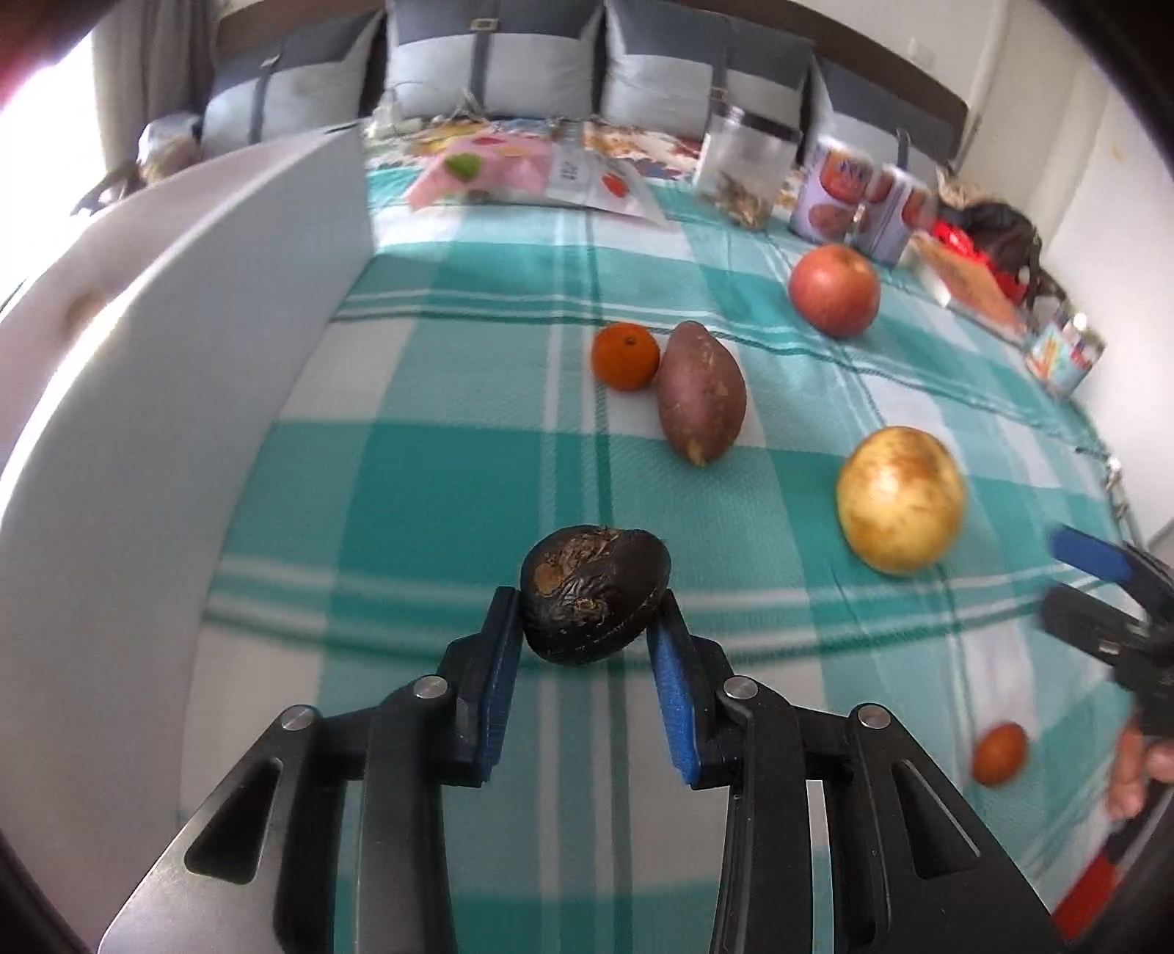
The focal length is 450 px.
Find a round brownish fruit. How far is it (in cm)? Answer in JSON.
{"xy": [899, 488], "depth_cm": 14.2}
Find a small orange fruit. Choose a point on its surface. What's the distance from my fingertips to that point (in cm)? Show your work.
Where the fingertips would meet: at (581, 604), depth ≈ 13.1 cm
Small orange fruit: at (625, 356), depth ≈ 19.8 cm
Ahead = object depth - fingertip depth = 19.8 - 13.1 = 6.7 cm
Right of the fingertips ≈ 2.0 cm
Down from the fingertips ≈ -9.3 cm
Total distance = √(ahead² + right² + down²) = √(6.7² + 2.0² + (-9.3)²) = 11.6 cm
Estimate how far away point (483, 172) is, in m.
0.293
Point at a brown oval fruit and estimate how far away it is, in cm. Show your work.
Position in the image: (593, 588)
Edges: (520, 589), (659, 602)
Apparent span = √((659 - 520)² + (602 - 589)²) = 140 px
Actual span ≈ 3.3 cm
Distance = focal length × actual span / apparent span = 450 × 3.3 / 140 = 10.6 cm
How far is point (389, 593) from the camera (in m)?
0.144
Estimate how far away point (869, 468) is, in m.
0.155
